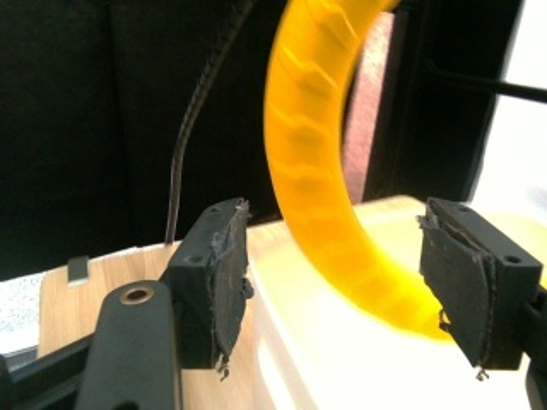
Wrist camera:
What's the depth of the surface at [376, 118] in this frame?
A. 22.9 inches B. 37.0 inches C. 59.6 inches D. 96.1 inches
C
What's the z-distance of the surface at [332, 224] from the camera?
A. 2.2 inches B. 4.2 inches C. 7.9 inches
C
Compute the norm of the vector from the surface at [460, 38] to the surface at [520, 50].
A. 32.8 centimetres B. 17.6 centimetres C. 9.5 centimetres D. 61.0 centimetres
A
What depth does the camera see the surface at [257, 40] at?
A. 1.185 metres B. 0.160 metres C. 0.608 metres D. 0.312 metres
A
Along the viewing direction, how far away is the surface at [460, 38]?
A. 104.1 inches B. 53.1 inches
B
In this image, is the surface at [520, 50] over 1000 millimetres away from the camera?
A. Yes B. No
A
